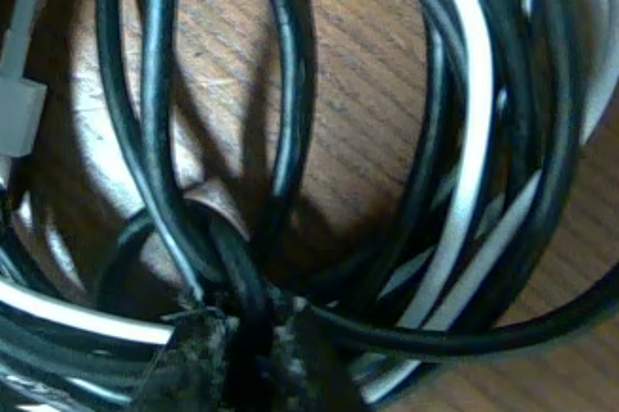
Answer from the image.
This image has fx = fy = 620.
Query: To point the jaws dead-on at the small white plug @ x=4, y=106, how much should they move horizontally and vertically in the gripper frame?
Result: Left 4.0 cm / up 3.1 cm.
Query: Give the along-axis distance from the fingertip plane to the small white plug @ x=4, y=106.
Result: About 2.7 cm.
